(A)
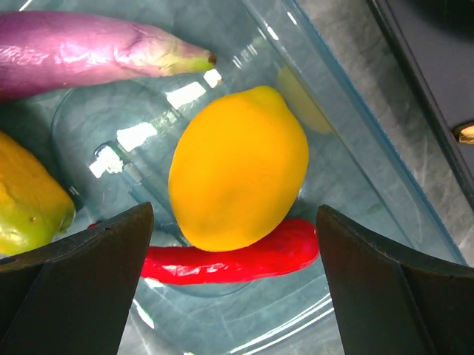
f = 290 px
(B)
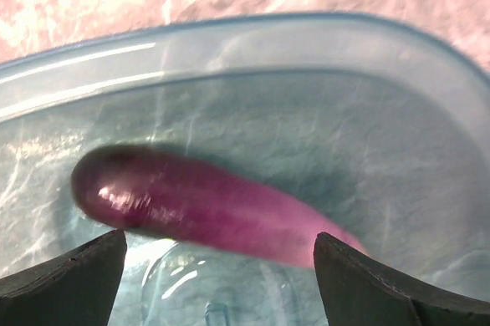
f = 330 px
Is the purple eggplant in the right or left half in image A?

left

